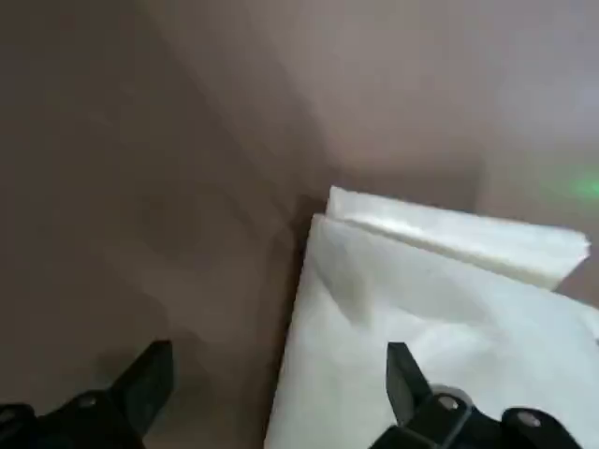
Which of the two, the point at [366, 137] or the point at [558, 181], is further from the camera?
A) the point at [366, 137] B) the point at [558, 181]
B) the point at [558, 181]

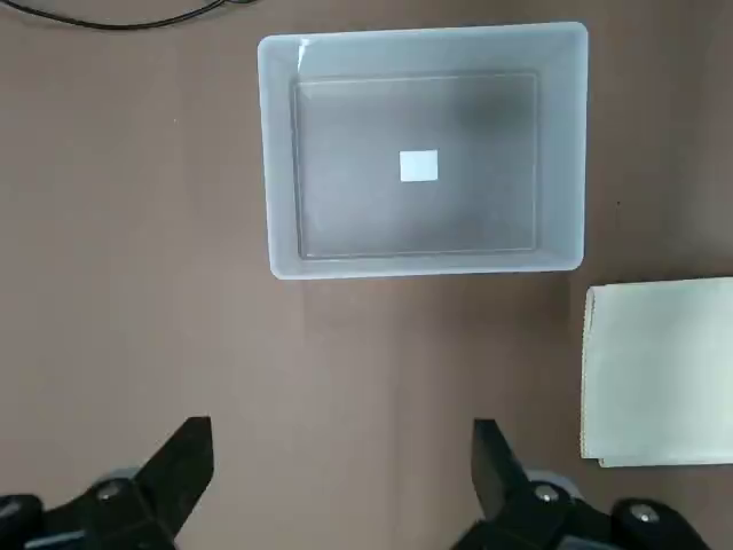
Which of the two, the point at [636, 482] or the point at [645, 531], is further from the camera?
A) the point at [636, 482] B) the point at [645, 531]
A) the point at [636, 482]

